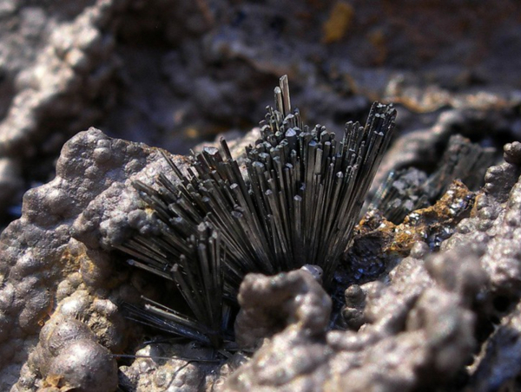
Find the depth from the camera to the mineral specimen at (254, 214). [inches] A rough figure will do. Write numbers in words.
two inches
